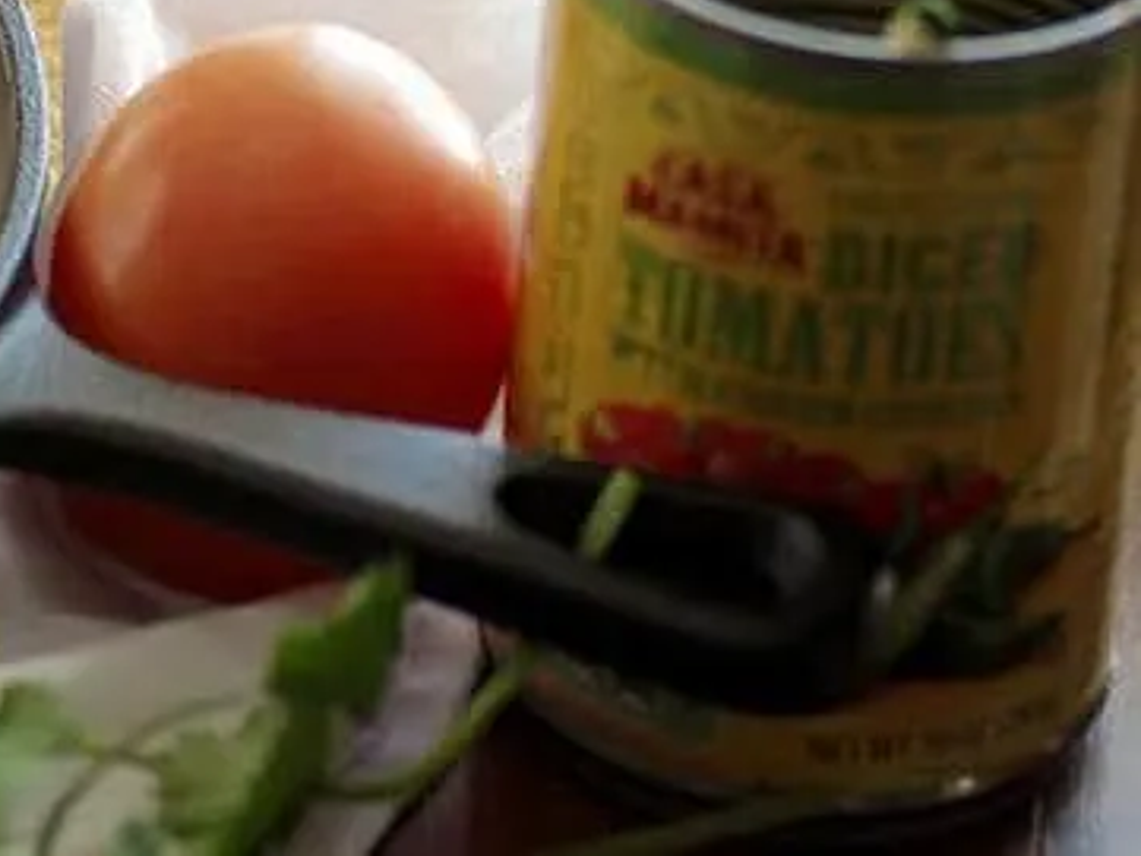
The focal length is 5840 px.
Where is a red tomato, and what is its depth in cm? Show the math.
Location: (282, 260)
Endpoints: (137, 570), (390, 52)
Size in pixels = √((390 − 137)² + (570 − 52)²) = 576 px
Actual size ≈ 7.5 cm
Depth = focal length × actual size ÷ size in pixels = 5840 × 7.5 ÷ 576 = 76.0 cm
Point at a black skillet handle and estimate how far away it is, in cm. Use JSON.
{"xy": [453, 516], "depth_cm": 69.1}
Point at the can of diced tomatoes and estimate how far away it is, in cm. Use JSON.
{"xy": [848, 206], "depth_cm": 67.4}
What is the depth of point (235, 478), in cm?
69.9
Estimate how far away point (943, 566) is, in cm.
68.6
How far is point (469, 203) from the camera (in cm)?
75.7
